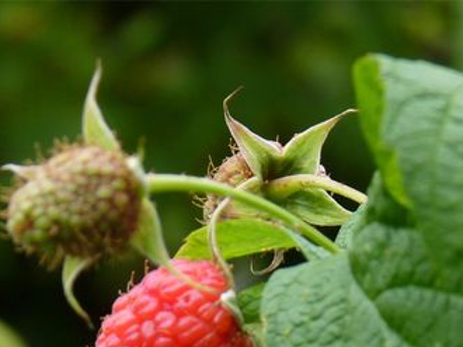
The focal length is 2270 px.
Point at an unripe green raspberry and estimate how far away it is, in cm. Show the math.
Location: (75, 205)
Endpoints: (6, 226), (139, 184)
Size in pixels = sqrt((139 - 6)^2 + (226 - 184)^2) = 139 px
Real size: about 1.6 cm
Distance from the camera = focal length * real size / size in pixels = 2270 * 1.6 / 139 = 26.1 cm
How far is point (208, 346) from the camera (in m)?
0.279
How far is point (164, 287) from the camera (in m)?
0.282
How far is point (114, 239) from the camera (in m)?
0.262
